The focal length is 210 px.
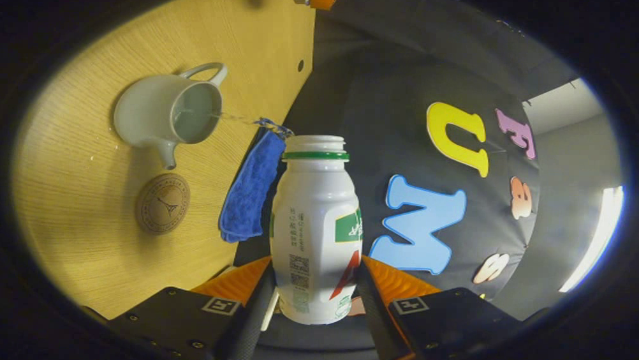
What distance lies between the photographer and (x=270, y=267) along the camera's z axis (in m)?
0.124

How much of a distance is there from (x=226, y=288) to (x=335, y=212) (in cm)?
7.4

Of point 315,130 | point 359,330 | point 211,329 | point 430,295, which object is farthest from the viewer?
point 315,130

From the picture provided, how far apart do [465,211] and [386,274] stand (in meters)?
0.583

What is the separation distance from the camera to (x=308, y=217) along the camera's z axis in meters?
0.103

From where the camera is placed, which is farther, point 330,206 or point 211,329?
point 330,206

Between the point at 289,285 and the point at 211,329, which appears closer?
the point at 211,329

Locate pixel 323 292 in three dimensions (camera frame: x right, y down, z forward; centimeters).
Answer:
(0.3, 7.5, 10.8)

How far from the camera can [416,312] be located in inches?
2.42

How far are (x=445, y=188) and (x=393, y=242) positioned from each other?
9.69 inches

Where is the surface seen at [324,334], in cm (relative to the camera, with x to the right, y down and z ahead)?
(2.0, 47.9, 42.8)

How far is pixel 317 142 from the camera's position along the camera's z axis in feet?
0.362

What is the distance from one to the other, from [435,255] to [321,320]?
1.740 ft

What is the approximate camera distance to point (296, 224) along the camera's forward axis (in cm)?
10.6

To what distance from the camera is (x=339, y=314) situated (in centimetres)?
11.9

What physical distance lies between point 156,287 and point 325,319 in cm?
22.0

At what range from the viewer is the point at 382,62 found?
2.220 feet

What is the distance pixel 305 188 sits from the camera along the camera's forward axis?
4.23 inches

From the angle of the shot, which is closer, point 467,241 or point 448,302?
point 448,302

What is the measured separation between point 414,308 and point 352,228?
6.0 cm

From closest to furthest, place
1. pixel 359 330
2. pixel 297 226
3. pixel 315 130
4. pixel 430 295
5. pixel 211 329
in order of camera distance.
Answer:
pixel 211 329
pixel 430 295
pixel 297 226
pixel 359 330
pixel 315 130

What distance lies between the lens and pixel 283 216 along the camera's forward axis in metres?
0.109

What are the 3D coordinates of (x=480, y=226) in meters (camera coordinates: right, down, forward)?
(0.524, 0.152, 0.515)
